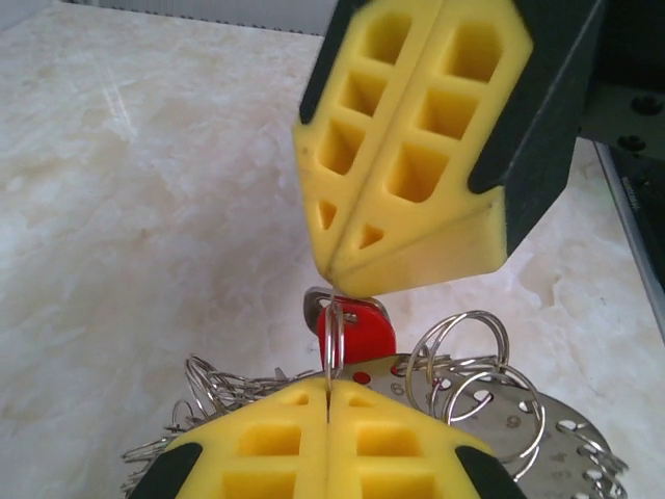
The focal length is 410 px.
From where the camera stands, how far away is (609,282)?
28.6 cm

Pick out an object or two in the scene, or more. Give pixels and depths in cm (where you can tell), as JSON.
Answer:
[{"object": "keyring", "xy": [333, 338]}, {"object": "table", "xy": [135, 208], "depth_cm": 31.8}]

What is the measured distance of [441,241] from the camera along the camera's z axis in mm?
77

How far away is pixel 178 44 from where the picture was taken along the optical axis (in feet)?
1.668

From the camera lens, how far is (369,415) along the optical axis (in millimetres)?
74

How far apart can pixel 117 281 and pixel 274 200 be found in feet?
0.425

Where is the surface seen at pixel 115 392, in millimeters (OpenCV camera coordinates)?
(-116, 77, 225)

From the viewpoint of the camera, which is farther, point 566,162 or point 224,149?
point 224,149

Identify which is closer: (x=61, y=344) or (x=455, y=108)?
(x=455, y=108)

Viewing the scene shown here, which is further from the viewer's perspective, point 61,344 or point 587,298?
point 587,298

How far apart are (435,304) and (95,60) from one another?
1.559 feet

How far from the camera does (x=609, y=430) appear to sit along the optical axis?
8.66 inches

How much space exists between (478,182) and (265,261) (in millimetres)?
230

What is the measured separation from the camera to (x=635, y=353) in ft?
0.822

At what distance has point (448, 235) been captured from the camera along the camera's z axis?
0.075m

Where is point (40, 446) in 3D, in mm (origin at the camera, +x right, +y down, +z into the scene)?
(-145, 98, 205)

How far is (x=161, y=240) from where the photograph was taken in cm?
29.8

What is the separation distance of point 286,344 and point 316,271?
5.9 cm
